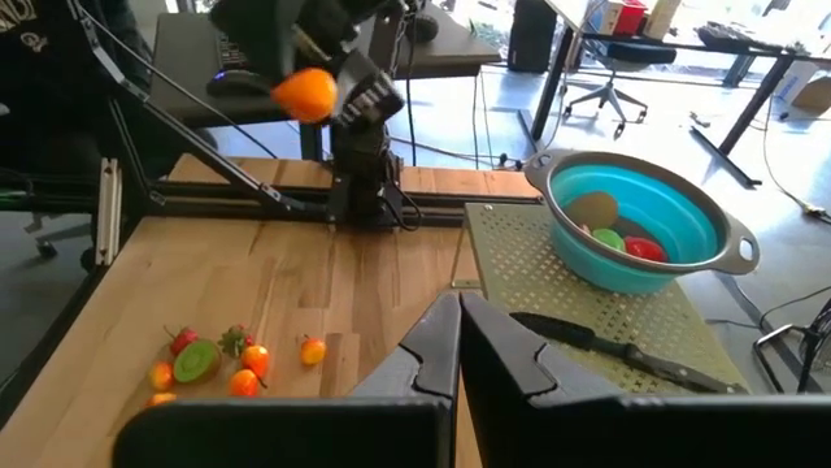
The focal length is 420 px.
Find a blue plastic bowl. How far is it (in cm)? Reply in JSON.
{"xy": [670, 212], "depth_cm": 49.8}
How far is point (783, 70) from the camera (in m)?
2.49
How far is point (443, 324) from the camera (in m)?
0.08
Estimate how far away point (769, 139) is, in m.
3.20
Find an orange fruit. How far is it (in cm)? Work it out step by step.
Pixel: (304, 95)
Edges: (287, 113), (332, 78)
Size in pixels = sqrt((332 - 287)^2 + (113 - 78)^2) = 57 px
True size ≈ 3.3 cm
Depth = focal length * true size / size in pixels = 420 * 3.3 / 57 = 24.3 cm
